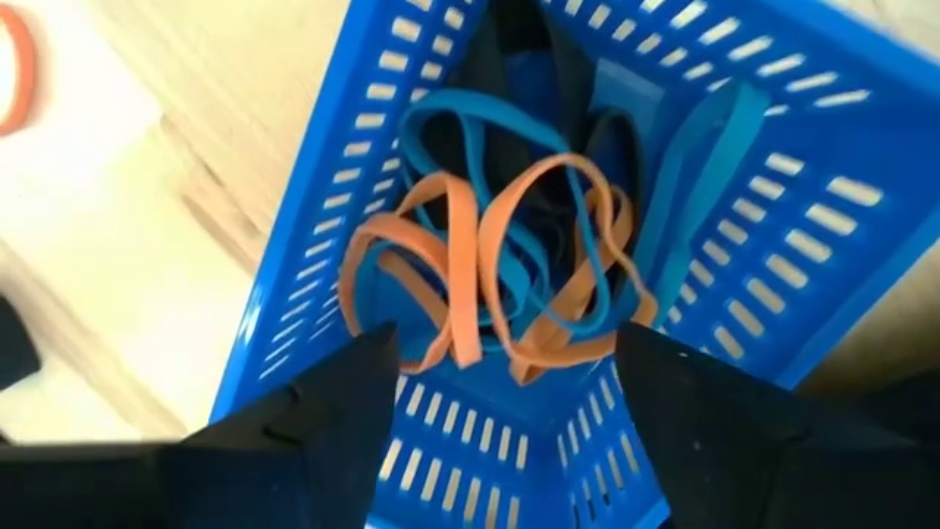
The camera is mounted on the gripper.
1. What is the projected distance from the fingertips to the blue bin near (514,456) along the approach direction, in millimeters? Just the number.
38
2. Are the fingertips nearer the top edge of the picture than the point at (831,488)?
yes
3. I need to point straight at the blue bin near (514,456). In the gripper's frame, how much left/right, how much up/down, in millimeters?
6 right, 67 down
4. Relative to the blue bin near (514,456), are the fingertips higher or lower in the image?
higher
